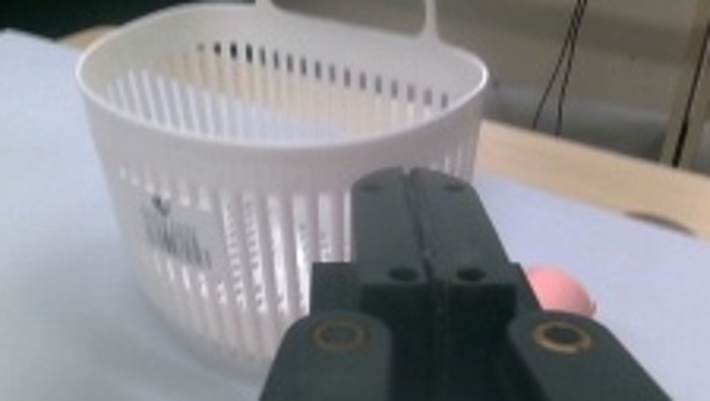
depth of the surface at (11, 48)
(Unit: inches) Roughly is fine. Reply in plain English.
The distance between the lens and the surface at (11, 48) is 22 inches.
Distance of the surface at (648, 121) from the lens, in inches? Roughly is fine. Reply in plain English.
The range from the camera to the surface at (648, 121) is 56 inches.
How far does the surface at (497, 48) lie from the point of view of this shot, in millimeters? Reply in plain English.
The depth of the surface at (497, 48) is 1498 millimeters.
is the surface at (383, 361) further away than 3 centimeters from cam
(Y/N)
Y
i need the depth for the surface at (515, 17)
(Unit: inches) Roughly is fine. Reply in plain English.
From the viewpoint of this photo, the surface at (515, 17) is 57 inches away.
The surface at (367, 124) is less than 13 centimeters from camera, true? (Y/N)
N
